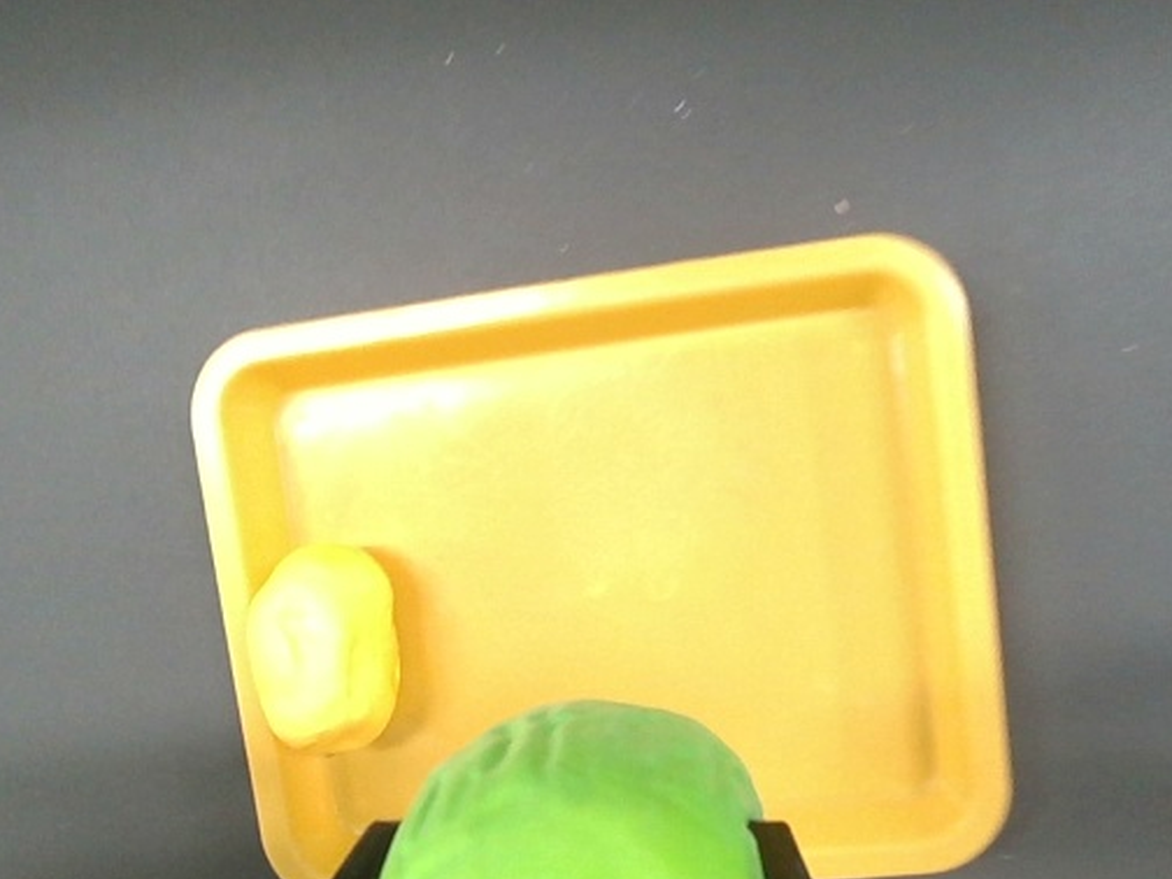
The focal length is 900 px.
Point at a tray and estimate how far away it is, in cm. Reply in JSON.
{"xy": [684, 487], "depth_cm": 39.7}
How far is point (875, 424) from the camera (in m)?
0.384
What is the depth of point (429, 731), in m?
0.421
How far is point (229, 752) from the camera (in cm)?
43.6
